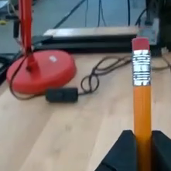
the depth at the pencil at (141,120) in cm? 10 centimeters
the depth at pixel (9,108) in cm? 49 centimeters
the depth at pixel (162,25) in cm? 55 centimeters
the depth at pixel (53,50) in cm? 65 centimeters
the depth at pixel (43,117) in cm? 45 centimeters
